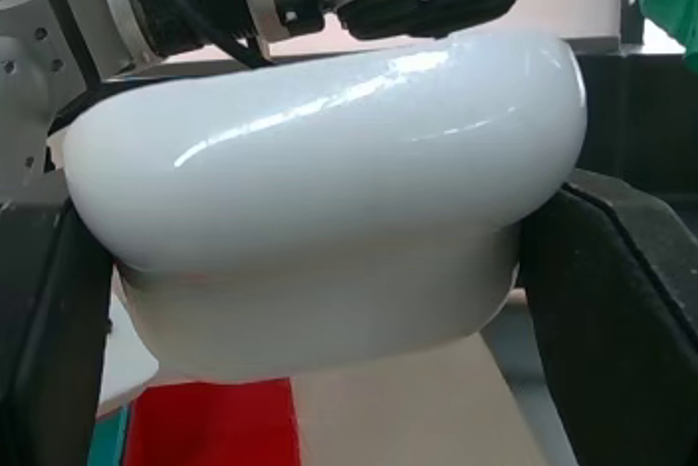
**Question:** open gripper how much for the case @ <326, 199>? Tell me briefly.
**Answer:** Maybe 4.7 centimeters.

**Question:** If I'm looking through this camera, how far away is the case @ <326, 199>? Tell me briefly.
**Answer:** Somewhere near 7.7 centimeters.

